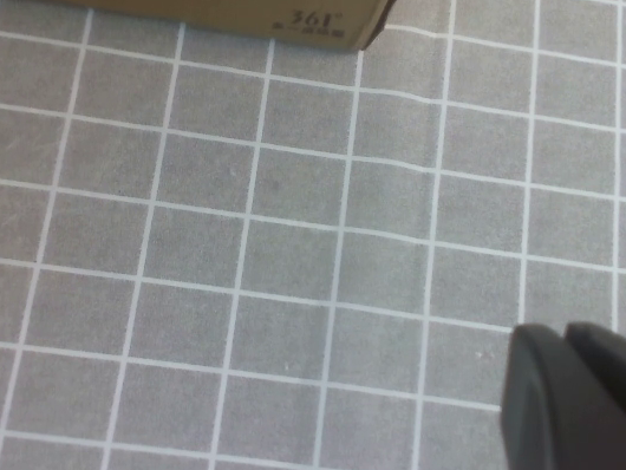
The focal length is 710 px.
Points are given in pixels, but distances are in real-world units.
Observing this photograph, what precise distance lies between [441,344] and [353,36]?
0.527 ft

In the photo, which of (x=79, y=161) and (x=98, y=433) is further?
(x=79, y=161)

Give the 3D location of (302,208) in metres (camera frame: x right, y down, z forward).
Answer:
(-0.005, -0.014, 0.363)

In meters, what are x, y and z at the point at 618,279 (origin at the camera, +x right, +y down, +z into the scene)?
(0.157, 0.023, 0.376)

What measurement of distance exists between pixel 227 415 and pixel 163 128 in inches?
5.84

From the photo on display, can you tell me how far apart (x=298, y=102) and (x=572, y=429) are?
31.8 cm

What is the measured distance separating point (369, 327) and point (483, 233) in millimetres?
79

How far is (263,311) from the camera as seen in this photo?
0.348 metres

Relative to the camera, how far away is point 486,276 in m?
0.367

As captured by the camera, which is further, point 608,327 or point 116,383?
point 608,327

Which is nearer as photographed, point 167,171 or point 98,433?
point 98,433

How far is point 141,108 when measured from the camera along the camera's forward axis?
366mm

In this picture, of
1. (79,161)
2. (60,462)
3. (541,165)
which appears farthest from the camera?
(541,165)

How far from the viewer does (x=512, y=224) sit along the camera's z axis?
0.376 metres

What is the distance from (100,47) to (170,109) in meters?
0.049

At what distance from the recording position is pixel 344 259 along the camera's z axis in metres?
0.359

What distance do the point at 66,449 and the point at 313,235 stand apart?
0.154 metres

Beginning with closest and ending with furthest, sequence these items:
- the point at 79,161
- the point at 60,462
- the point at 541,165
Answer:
the point at 60,462 < the point at 79,161 < the point at 541,165

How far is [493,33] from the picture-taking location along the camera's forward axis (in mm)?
402

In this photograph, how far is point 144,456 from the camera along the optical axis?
0.325 meters

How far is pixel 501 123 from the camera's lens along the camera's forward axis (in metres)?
0.389

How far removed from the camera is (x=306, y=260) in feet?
1.171

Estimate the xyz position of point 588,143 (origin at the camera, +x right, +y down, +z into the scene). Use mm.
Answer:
(148, -49, 393)
